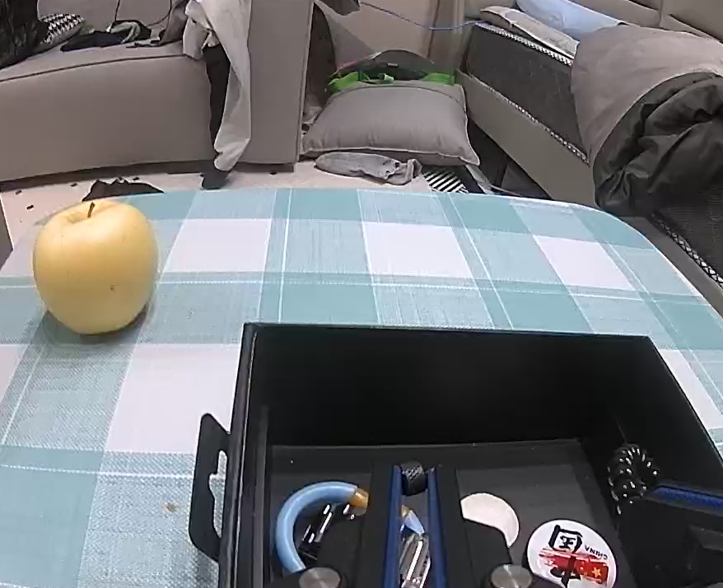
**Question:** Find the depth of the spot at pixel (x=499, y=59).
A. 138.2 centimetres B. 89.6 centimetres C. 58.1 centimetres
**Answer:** A. 138.2 centimetres

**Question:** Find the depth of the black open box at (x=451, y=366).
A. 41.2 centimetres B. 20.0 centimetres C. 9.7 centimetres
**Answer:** B. 20.0 centimetres

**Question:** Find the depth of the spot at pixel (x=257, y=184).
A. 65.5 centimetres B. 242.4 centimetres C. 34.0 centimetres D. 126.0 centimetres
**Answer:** D. 126.0 centimetres

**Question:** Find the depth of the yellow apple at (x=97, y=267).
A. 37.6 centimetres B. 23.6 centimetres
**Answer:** B. 23.6 centimetres

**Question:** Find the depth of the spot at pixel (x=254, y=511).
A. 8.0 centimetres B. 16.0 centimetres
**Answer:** B. 16.0 centimetres

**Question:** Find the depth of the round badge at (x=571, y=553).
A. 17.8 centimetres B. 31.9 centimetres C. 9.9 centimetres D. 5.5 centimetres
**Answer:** A. 17.8 centimetres

